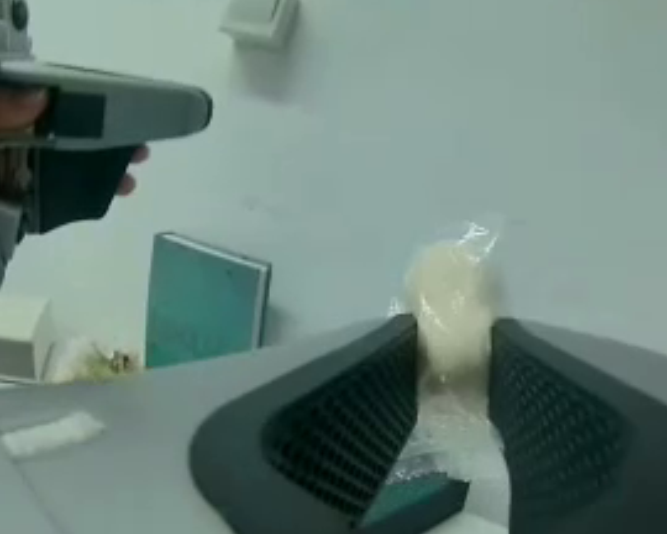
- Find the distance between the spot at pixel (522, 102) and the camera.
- The depth is 41.8 cm.
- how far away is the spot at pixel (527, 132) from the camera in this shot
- It's 42.6 cm away.
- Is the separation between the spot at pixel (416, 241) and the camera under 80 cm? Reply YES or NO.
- YES
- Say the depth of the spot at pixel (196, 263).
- Estimated at 51.7 cm.
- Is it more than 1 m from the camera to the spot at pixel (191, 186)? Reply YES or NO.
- NO
